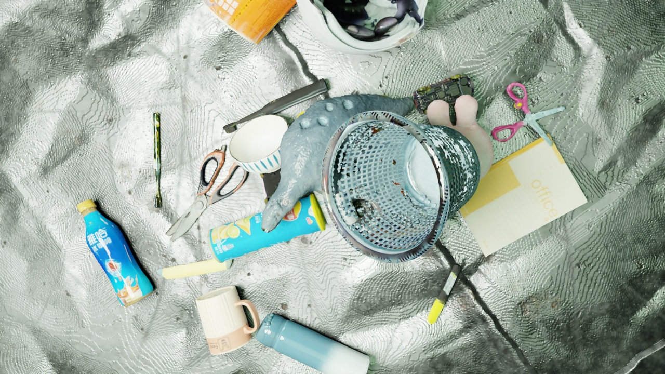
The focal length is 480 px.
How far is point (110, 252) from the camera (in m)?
0.896
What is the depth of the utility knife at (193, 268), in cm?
94.0
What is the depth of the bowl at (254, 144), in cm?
86.9
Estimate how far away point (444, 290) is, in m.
0.895
